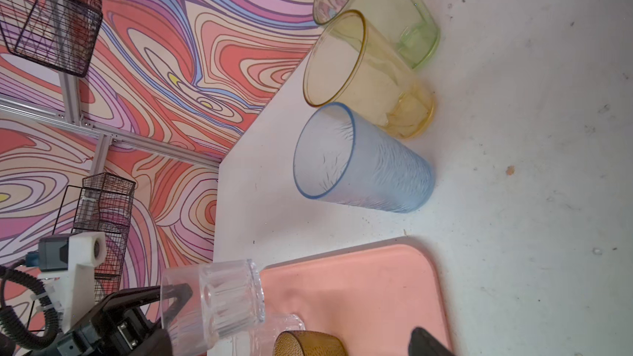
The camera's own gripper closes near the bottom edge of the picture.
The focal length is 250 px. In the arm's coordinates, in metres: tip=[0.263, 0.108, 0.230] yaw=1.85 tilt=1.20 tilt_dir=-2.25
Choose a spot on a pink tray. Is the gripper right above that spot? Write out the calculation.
Pink tray: at (367, 287)
Going straight down, the gripper lands at: (497, 323)
Error right in the image ≈ -0.125 m
Error up in the image ≈ 0.036 m
Image right, in the arm's axes = (cos(yaw), sin(yaw)) = (cos(1.85), sin(1.85)) = (-0.276, 0.961)
Image up, in the arm's axes = (-sin(yaw), cos(yaw)) = (-0.961, -0.276)
Move = error right × image right + error up × image up = -0.125 × (-0.276, 0.961) + 0.036 × (-0.961, -0.276) = (0.000, -0.130) m
Goal = tip + move = (0.263, 0.108) + (0.000, -0.130) = (0.263, -0.022) m
Distance to move = √(0.000² + (-0.130)²) = 0.130 m
Lined up (within 0.02 m)? 0.130 ≥ 0.02, so no
